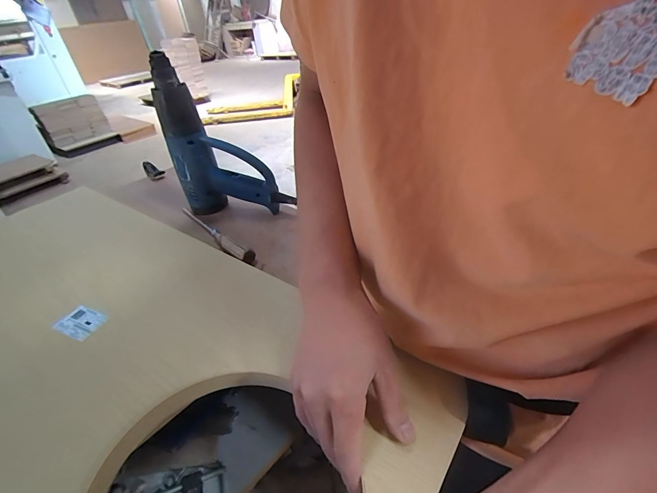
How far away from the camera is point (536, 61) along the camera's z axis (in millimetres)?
144

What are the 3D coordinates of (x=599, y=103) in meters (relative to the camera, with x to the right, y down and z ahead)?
(0.108, -0.057, 0.135)

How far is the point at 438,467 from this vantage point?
10.33 inches

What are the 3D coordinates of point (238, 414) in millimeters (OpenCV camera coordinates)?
(-188, 352, 711)

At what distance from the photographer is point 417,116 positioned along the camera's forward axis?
21.5 centimetres

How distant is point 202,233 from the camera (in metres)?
0.680

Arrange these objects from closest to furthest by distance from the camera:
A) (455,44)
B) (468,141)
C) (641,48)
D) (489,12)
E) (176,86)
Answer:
(641,48) → (489,12) → (455,44) → (468,141) → (176,86)

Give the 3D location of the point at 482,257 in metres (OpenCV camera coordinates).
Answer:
(0.110, 0.008, 0.244)

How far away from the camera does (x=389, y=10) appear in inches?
7.43

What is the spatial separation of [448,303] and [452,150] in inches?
4.61

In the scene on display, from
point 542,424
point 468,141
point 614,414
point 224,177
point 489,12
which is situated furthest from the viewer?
point 224,177

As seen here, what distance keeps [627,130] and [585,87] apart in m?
0.023

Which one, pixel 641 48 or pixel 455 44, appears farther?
pixel 455 44

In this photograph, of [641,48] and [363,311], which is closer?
[641,48]

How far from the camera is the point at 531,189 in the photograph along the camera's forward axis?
0.177 metres

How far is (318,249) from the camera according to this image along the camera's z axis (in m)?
0.322

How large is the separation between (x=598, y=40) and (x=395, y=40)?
102 mm

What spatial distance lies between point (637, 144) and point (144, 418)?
1.280 ft

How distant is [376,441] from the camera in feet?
0.907

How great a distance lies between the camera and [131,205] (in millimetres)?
696

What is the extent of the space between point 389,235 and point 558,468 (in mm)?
189

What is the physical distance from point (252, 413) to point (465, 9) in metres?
0.766

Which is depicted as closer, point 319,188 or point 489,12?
point 489,12
